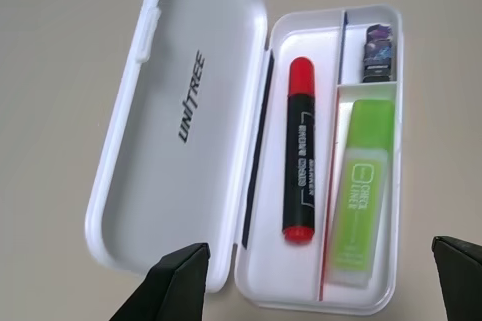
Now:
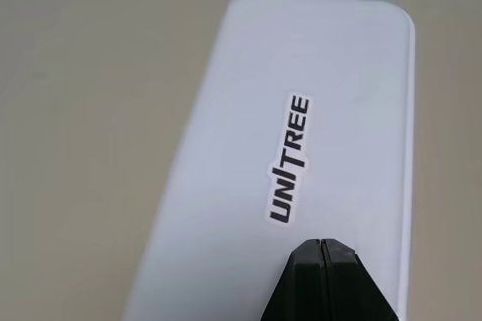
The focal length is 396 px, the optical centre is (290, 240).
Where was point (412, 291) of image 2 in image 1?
[402, 202]
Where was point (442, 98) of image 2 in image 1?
[424, 64]
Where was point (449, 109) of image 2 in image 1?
[429, 71]
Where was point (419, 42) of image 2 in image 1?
[407, 21]
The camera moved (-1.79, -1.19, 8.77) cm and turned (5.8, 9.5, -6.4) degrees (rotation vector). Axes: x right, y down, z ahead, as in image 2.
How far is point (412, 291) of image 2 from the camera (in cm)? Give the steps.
Same point in image 1: (402, 202)
Lens distortion: small
Corrected for the turn = (402, 202) rotated by (-5.8, -9.5, 6.4) degrees = (335, 251)
Shift in x = 335 - 412 = -77 px
Pixels from centre = 335 - 290 = 45 px
Depth = (focal length × move right - pixels from centre × move ahead) / shift = (396 × (-1.79) - 45 × 8.77) / (-77) = (-708.84 - 394.65) / (-77) = -1103.49 / (-77) = 14.3 cm
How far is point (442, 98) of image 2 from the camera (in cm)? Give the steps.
Same point in image 1: (424, 64)
Lens distortion: small
Corrected for the turn = (424, 64) rotated by (-5.8, -9.5, 6.4) degrees = (366, 127)
Shift in x = 366 - 442 = -76 px
Pixels from centre = 366 - 290 = 76 px
Depth = (focal length × move right - pixels from centre × move ahead) / shift = (396 × (-1.79) - 76 × 8.77) / (-76) = (-708.84 - 666.52) / (-76) = -1375.36 / (-76) = 18.1 cm
